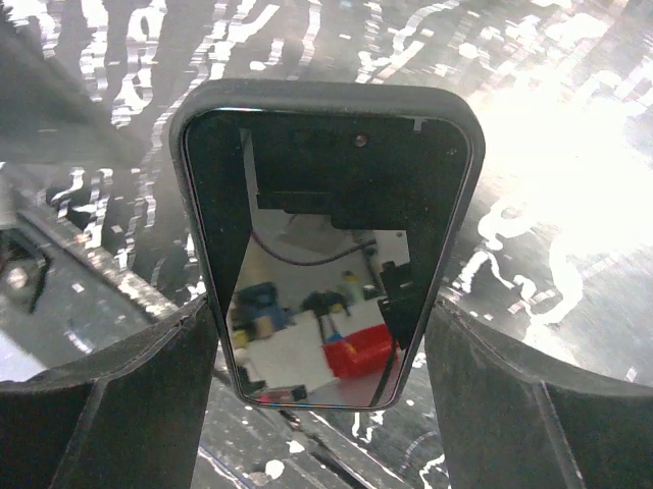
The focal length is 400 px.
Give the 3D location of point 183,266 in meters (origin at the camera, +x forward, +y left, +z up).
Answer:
(0.316, 0.114, -0.014)

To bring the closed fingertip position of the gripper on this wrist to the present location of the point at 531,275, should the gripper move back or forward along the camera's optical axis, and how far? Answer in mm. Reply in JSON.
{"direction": "forward", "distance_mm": 77}

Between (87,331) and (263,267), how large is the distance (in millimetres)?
335

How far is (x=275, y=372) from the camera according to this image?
145 mm

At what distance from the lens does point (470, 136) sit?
3.46 inches

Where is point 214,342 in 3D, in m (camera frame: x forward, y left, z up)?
(0.135, 0.038, -0.032)

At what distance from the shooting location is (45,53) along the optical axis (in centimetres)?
34.1

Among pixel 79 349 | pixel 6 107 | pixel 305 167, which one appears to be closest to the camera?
pixel 305 167

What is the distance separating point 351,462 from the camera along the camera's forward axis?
0.943 ft

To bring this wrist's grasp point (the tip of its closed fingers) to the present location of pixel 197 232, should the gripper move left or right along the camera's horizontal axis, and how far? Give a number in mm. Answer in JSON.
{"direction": "left", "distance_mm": 33}

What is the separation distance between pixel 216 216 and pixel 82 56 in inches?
12.63

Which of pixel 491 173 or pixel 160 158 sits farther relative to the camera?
pixel 160 158

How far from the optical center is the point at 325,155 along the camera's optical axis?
0.09 m

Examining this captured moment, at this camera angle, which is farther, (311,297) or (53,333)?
(53,333)

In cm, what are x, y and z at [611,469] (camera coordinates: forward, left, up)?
(5.5, -4.0, -3.1)

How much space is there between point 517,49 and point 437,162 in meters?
0.17

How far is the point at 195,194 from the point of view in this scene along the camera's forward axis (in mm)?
98

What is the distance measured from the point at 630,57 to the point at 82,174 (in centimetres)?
39.3

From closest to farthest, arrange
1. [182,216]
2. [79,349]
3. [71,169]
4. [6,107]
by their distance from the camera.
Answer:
[6,107], [182,216], [71,169], [79,349]

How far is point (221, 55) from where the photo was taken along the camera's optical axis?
0.28 meters

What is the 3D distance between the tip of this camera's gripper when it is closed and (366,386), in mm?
37

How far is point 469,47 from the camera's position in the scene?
0.731ft

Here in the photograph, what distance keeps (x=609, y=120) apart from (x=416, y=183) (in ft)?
0.56

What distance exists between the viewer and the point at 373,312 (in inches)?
5.01

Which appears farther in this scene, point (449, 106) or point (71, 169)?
point (71, 169)

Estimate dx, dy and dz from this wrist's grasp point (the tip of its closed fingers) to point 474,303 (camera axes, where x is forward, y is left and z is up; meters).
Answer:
(0.090, -0.090, -0.013)

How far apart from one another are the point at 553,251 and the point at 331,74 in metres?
0.17
